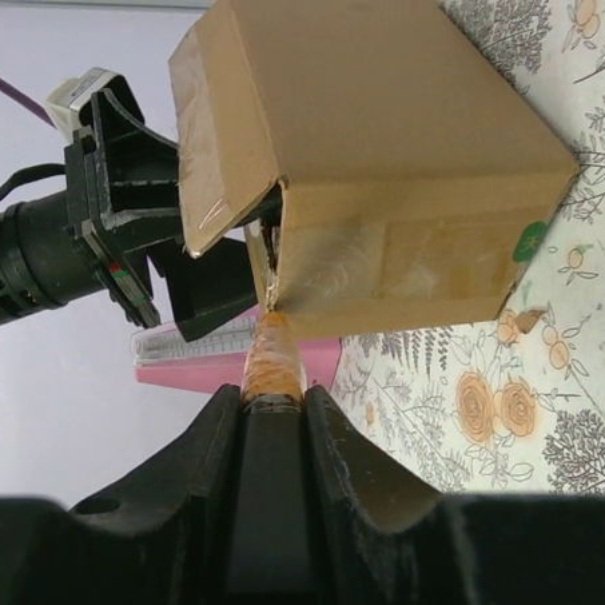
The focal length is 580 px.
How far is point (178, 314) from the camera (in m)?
0.314
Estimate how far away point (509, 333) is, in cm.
28.2
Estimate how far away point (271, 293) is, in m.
0.247
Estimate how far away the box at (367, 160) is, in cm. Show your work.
Physical span ≈ 15.8 cm
Edge pixels: (181, 175), (564, 145)
Apparent span = √((564 − 181)² + (175 − 145)²) = 384 px
Distance from the camera = focal length × physical span ÷ apparent span = 580 × 15.8 ÷ 384 = 23.9 cm
